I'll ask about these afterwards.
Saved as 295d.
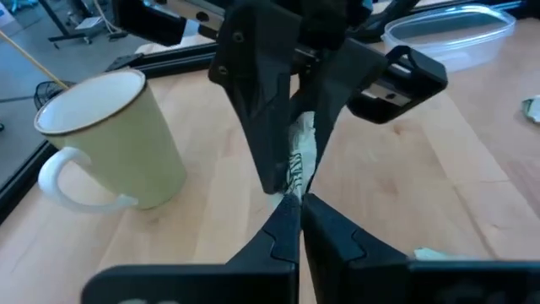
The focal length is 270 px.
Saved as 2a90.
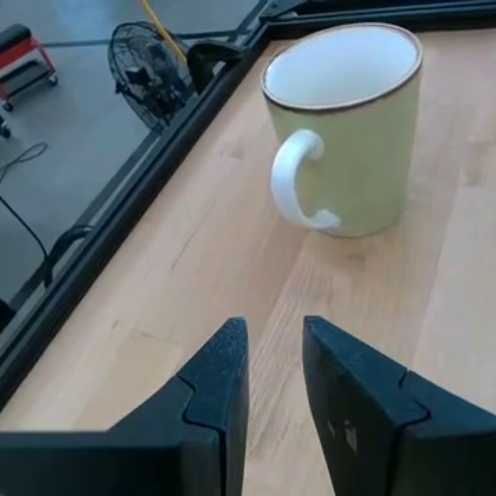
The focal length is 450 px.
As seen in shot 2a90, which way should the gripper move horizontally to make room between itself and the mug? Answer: Left
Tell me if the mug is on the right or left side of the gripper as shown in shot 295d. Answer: Left
